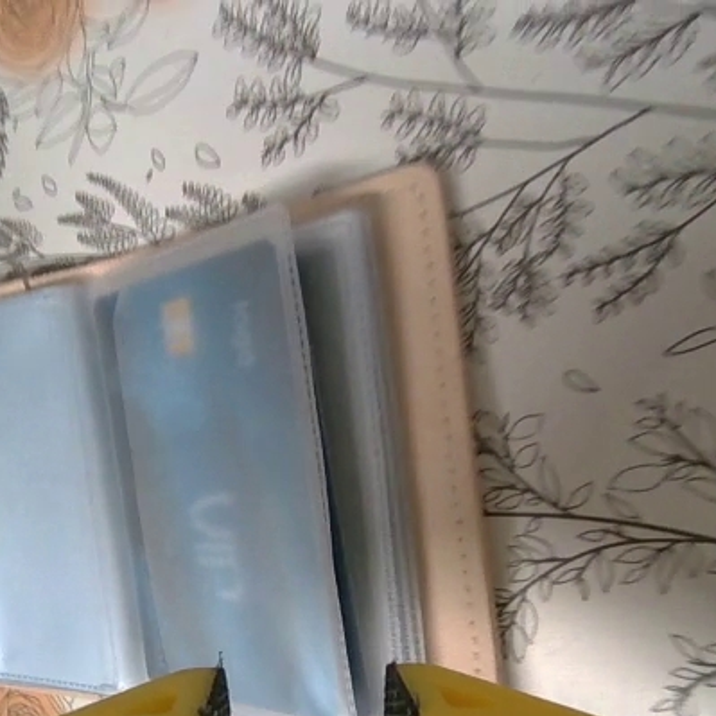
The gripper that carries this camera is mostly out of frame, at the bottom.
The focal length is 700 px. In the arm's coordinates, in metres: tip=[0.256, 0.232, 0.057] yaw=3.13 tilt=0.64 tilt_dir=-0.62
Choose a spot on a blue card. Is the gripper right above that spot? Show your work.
Blue card: at (216, 467)
Spot straight below the gripper: (416, 611)
Gap right in the image ≈ -0.039 m
Gap up in the image ≈ 0.024 m
Image right, in the arm's axes = (cos(yaw), sin(yaw)) = (cos(3.13), sin(3.13)) = (-1.000, 0.012)
Image up, in the arm's axes = (-sin(yaw), cos(yaw)) = (-0.012, -1.000)
Move = gap right * image right + gap up * image up = -0.039 * (-1.000, 0.012) + 0.024 * (-0.012, -1.000) = (0.039, -0.024) m
Goal = tip + move = (0.256, 0.232) + (0.039, -0.024) = (0.295, 0.208) m
Distance to move = sqrt(0.039^2 + (-0.024)^2) = 0.046 m
Lined up (within 0.02 m)? 0.046 >= 0.02, so no
